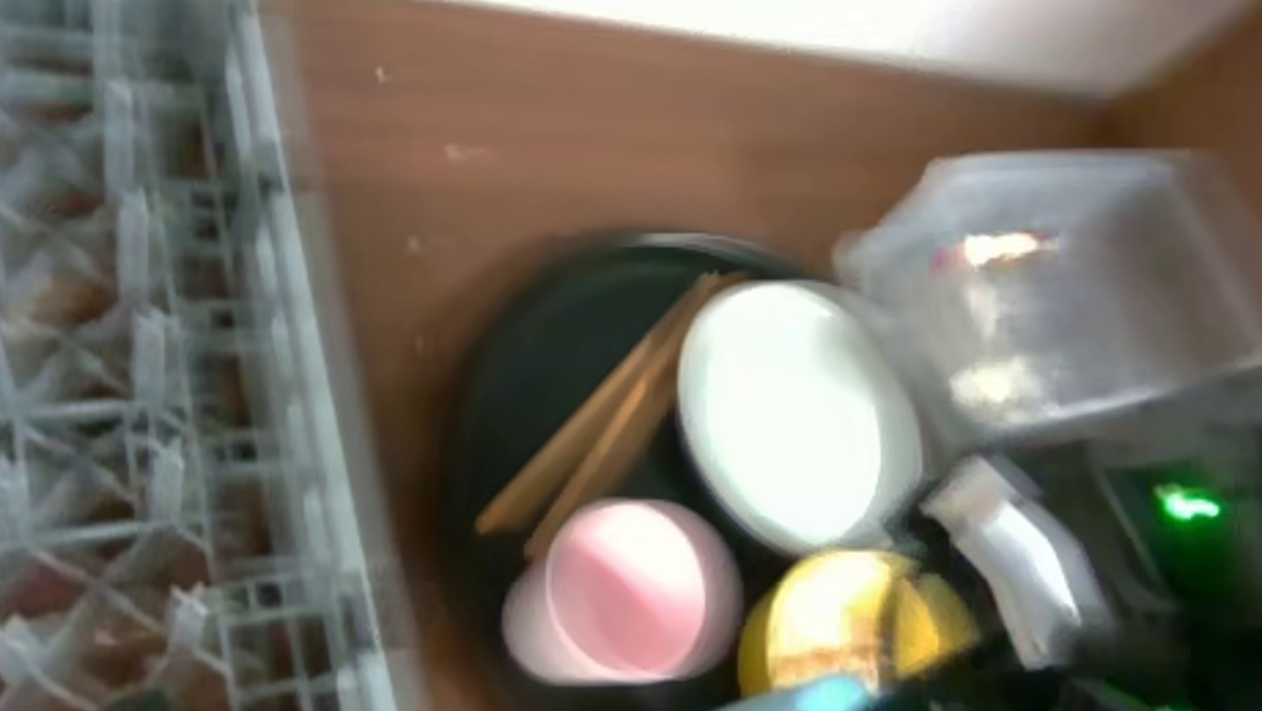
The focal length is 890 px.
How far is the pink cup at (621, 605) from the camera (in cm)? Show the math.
Real size ~ 7.7 cm
Opposite edges: (621, 500), (621, 682)
Apparent size = 682 - 500 = 182 px
Depth = focal length * real size / apparent size = 890 * 7.7 / 182 = 37.7 cm
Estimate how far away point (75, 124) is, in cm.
42.4
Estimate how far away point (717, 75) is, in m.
0.688
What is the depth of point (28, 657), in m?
0.333
